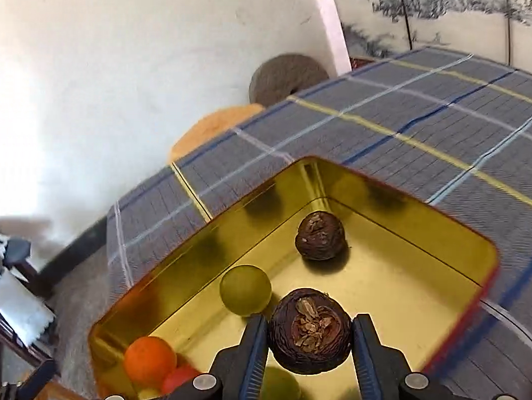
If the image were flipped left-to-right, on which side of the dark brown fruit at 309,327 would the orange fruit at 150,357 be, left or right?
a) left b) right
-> b) right
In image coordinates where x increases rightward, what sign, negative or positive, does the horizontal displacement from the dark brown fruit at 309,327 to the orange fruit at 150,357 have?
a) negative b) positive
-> a) negative
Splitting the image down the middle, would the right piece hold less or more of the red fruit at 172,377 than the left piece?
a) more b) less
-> b) less
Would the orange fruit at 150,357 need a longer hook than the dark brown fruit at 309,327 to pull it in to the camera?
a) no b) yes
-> b) yes
